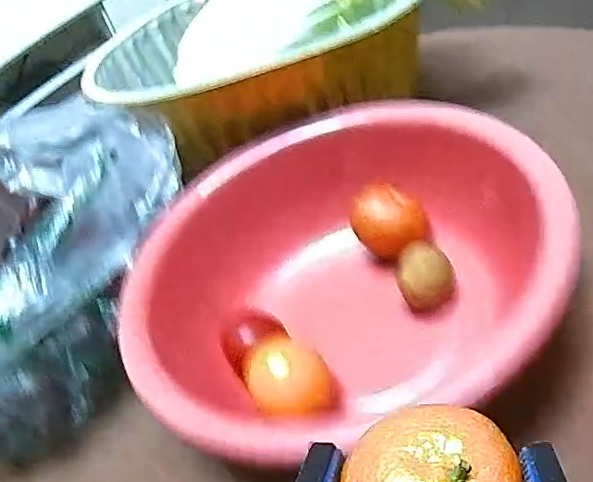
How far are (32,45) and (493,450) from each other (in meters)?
1.953

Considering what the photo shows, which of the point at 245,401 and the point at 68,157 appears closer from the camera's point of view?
the point at 245,401

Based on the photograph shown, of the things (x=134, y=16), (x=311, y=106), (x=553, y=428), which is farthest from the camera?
(x=134, y=16)

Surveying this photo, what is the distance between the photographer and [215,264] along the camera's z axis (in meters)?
0.291

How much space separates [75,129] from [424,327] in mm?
237

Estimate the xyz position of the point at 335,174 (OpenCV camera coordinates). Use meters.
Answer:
(0.020, -0.036, 0.308)

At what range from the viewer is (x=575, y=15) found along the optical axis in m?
1.488

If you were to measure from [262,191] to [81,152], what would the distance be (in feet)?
0.381

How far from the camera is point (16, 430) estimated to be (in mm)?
263

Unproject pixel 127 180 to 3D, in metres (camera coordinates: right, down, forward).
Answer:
(-0.091, -0.033, 0.296)

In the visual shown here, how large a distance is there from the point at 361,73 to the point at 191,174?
0.120 m

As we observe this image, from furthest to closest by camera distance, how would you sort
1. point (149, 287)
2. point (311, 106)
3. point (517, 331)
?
point (311, 106) → point (149, 287) → point (517, 331)

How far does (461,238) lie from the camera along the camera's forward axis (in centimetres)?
27.6

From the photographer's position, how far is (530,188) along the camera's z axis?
0.722 ft

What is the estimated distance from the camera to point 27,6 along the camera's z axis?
179.4cm

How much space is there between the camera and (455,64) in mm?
437

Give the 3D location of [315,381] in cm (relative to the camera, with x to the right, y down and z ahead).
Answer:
(0.7, 5.5, 22.0)

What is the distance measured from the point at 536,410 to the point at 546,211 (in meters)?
0.079

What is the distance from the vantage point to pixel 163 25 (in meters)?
0.456

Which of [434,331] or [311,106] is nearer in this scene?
[434,331]

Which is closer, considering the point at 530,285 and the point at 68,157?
the point at 530,285

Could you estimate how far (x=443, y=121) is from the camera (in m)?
0.272
